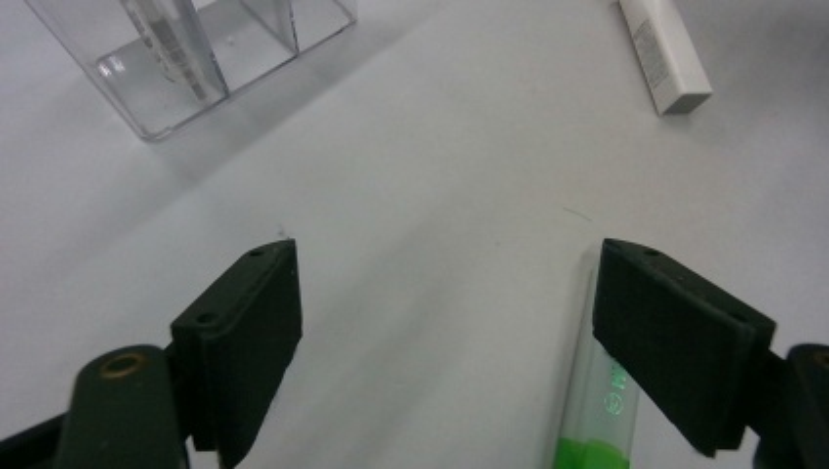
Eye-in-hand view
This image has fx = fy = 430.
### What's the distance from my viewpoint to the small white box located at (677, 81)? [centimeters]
The small white box located at (677, 81) sits about 21.6 cm away.

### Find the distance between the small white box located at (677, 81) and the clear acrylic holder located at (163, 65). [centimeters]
Estimated: 24.5 cm.

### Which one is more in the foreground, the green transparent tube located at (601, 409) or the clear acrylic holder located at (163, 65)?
The green transparent tube is nearer the lens.

